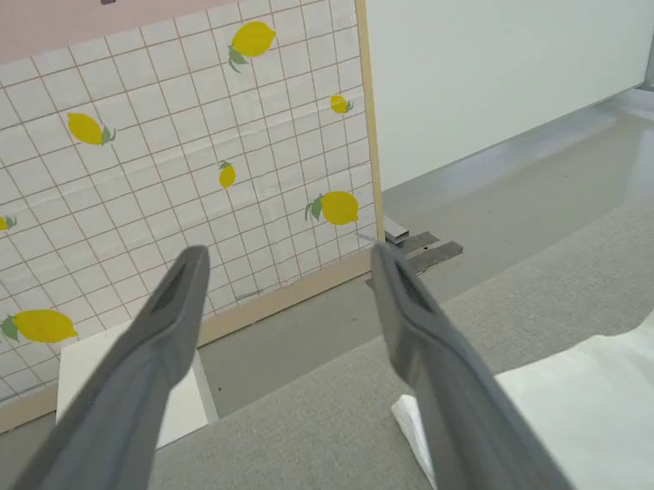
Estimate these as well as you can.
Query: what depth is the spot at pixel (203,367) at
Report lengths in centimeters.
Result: Roughly 82.4 cm from the viewpoint.
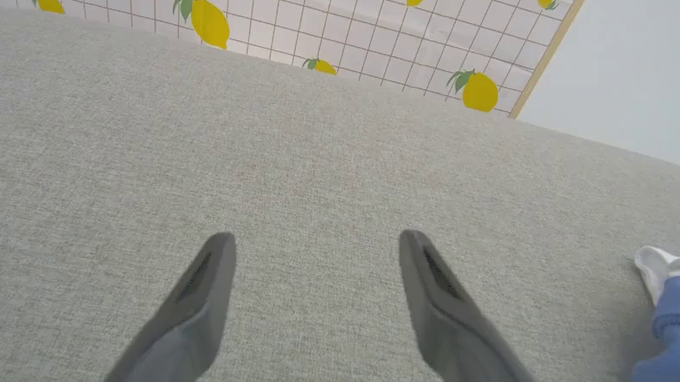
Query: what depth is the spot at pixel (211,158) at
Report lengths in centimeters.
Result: Roughly 24.5 cm from the viewpoint.
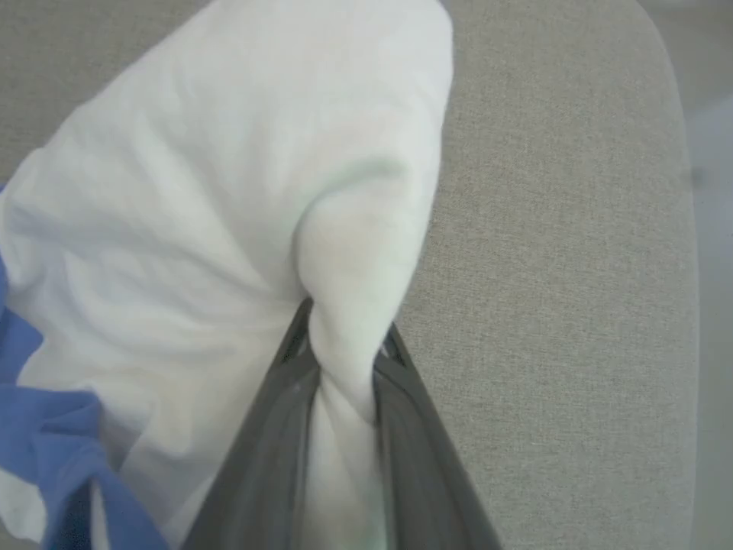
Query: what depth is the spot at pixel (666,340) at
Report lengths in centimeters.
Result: Roughly 23.3 cm from the viewpoint.
